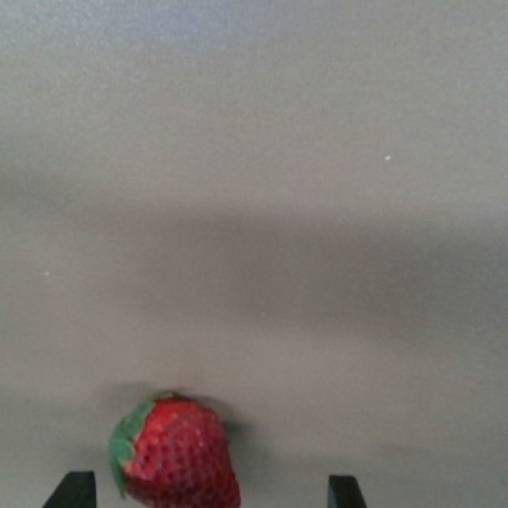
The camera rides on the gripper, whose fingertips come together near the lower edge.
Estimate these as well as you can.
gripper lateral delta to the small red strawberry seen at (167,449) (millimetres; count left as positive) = +12
